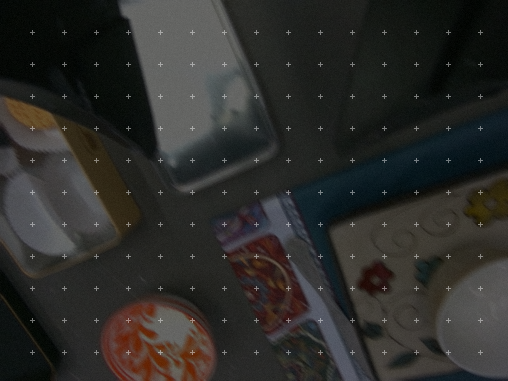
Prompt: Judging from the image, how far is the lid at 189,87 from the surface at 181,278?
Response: roughly 203 mm

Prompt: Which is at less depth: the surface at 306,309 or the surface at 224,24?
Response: the surface at 224,24

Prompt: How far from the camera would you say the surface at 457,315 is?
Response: roughly 300 mm

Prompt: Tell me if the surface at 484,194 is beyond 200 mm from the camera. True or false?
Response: true

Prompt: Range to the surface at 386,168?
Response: roughly 289 mm

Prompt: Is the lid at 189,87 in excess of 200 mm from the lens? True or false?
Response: true

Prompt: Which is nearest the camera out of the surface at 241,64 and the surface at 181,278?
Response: the surface at 241,64

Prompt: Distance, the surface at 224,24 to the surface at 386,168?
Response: roughly 196 mm

